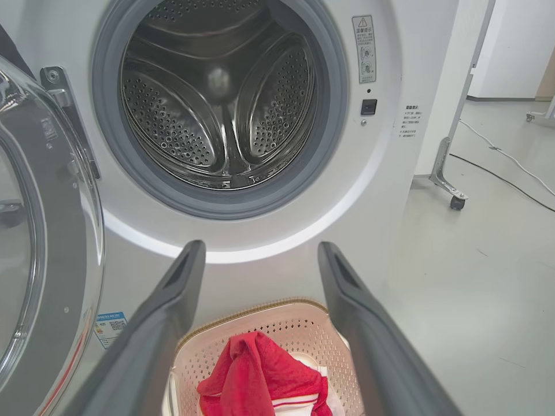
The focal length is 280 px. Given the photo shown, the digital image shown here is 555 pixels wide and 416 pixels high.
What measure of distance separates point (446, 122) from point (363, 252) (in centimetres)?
82.2

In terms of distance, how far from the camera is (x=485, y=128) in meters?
2.07

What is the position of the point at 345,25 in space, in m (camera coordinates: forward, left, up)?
(0.350, -0.082, 0.221)

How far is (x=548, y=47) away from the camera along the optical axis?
103.15 inches

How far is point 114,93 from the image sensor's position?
33.1 cm

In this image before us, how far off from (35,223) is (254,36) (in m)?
0.55

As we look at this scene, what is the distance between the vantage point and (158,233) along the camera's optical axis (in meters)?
0.43

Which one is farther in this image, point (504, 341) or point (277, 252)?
point (504, 341)

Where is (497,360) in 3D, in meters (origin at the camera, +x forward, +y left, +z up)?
(0.556, -0.446, -0.310)

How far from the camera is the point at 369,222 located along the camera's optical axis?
48.8 centimetres

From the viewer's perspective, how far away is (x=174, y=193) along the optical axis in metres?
0.41

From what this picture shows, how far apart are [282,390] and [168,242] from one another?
0.927ft

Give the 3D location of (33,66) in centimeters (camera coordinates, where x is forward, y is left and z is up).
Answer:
(29.7, 26.8, 15.6)

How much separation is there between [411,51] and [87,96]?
402 mm

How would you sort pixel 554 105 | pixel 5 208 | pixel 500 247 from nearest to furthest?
pixel 5 208
pixel 500 247
pixel 554 105

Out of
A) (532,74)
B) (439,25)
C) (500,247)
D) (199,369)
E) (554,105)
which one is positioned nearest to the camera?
(439,25)

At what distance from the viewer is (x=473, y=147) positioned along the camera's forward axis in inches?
67.81

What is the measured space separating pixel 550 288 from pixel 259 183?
2.771ft

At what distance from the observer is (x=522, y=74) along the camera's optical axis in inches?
108.07

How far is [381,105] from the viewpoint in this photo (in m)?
0.41

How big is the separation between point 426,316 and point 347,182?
423mm

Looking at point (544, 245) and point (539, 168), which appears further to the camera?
point (539, 168)
